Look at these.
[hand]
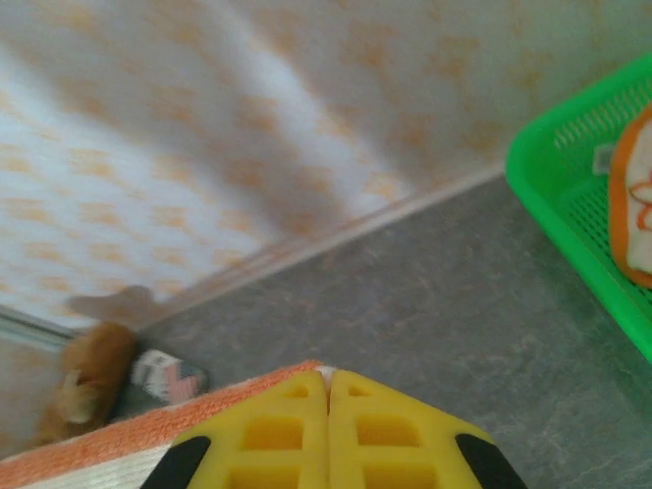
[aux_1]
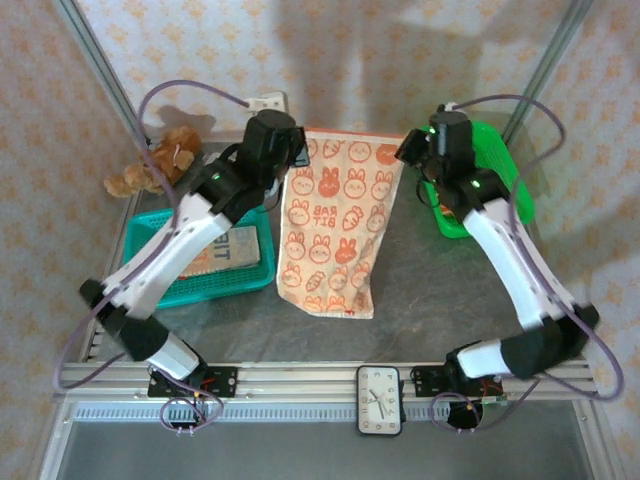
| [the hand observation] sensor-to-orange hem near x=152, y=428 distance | 104 millimetres |
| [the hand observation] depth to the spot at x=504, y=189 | 496 millimetres |
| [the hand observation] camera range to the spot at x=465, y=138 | 512 millimetres |
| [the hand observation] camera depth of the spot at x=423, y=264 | 504 millimetres |
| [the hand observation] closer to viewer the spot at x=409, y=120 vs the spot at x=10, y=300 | the spot at x=409, y=120 |
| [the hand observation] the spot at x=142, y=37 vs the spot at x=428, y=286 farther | the spot at x=428, y=286 |
